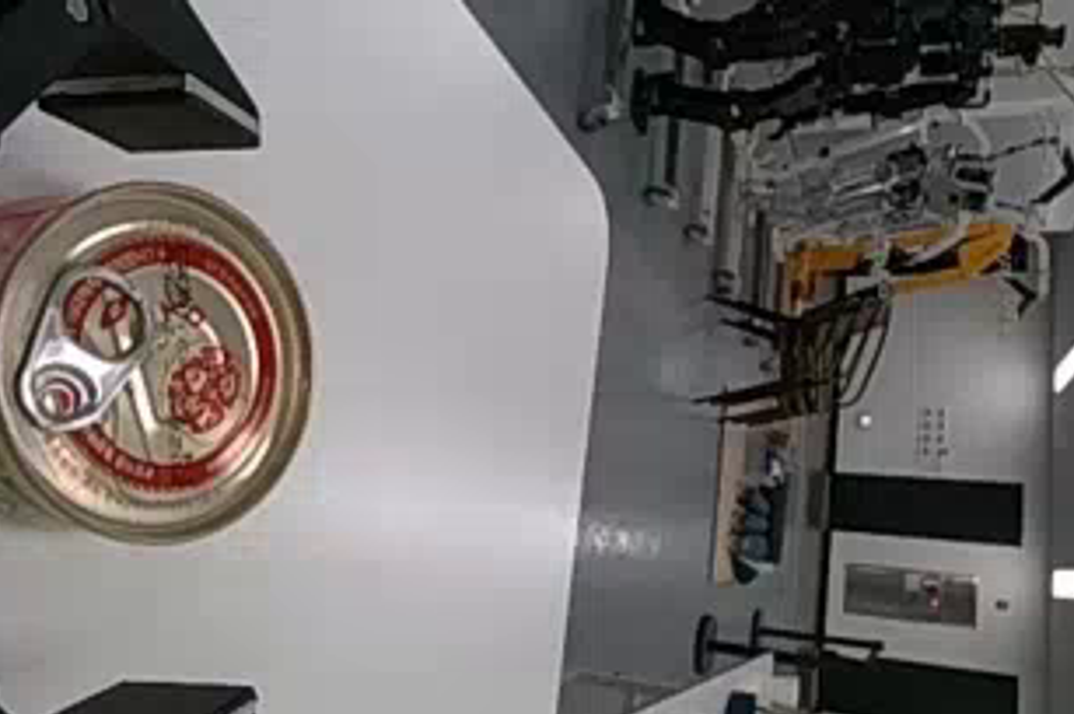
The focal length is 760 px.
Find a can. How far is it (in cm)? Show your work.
Position in the image: (155, 358)
Endpoints: (150, 183), (150, 540)
Span in the image = 540 - 183 = 357 px
True span: about 7.5 cm
Distance from the camera = focal length * true span / span in the image = 760 * 7.5 / 357 = 16.0 cm
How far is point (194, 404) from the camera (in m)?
0.168
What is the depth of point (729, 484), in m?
4.545
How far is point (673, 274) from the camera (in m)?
3.570
